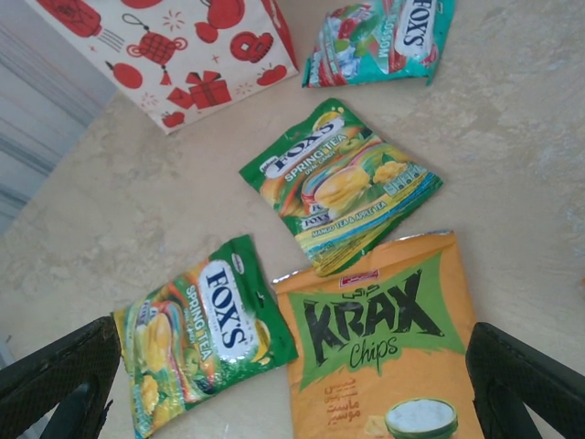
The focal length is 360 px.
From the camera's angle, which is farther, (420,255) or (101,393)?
(420,255)

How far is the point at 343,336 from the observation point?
10.61 inches

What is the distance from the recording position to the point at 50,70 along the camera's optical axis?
0.61 metres

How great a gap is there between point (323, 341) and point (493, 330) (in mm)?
210

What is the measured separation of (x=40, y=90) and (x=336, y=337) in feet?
2.14

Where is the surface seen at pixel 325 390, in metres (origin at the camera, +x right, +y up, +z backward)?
(0.026, -0.125, -0.259)

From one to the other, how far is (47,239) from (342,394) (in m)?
0.49

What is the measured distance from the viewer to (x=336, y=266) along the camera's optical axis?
307 millimetres

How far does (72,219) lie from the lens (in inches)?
20.57

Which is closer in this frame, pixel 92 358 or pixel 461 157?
pixel 92 358

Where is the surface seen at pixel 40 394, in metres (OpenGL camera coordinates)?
(-0.046, -0.033, -0.066)

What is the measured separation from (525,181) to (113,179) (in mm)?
507

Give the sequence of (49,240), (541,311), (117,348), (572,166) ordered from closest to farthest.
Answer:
(117,348) → (541,311) → (572,166) → (49,240)

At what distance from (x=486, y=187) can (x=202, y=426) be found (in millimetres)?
318

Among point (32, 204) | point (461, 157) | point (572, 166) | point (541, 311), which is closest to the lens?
point (541, 311)

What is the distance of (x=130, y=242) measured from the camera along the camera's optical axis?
450 mm

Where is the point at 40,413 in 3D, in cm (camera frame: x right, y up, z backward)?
(-4.6, -3.7, -6.7)

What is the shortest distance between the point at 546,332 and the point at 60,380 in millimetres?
282

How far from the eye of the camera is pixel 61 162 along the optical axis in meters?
0.61

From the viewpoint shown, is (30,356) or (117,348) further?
(117,348)

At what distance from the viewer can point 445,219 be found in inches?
11.96

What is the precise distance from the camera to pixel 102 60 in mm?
399

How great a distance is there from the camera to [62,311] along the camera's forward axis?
445 mm
